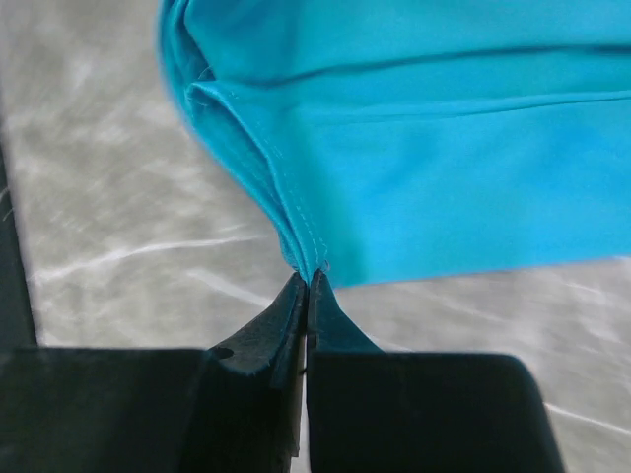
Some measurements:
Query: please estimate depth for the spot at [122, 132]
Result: About 0.220 meters
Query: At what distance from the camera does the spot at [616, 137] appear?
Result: About 0.205 meters
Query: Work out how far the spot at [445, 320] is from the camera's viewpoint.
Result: About 0.240 meters
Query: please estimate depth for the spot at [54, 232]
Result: About 0.233 meters
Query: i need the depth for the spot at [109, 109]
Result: About 0.217 meters
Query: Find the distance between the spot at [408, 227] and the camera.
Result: About 0.222 meters
